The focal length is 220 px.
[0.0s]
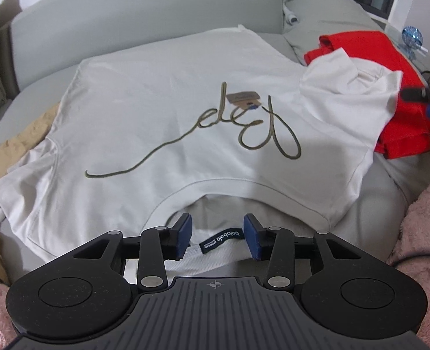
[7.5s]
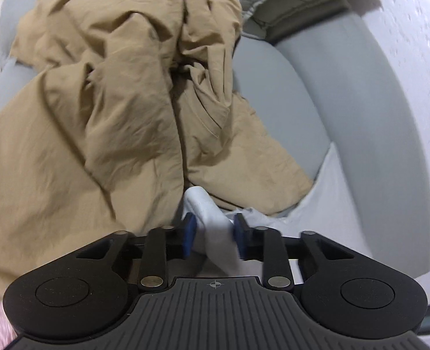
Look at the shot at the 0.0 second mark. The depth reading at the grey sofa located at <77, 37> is 43.5 cm.
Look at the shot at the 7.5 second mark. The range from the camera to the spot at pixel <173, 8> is 13.0 cm.
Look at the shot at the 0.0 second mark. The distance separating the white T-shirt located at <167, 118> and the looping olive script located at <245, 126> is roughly 10.9 cm.
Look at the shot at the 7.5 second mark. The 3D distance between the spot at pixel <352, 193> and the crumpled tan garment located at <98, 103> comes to 63.0 cm.
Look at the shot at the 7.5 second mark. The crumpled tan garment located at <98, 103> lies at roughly 12.2 cm from the camera.
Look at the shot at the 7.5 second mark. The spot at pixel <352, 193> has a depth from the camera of 53.2 cm.
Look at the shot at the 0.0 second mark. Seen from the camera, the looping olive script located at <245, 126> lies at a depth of 27.1 cm.
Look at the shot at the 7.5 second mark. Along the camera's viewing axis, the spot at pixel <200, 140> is 18.8 cm out.
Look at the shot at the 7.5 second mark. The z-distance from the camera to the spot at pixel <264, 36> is 50.0 cm.
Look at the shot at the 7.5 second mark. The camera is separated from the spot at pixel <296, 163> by 34.2 cm.
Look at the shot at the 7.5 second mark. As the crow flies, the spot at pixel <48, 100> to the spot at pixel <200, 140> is 12.9 cm.
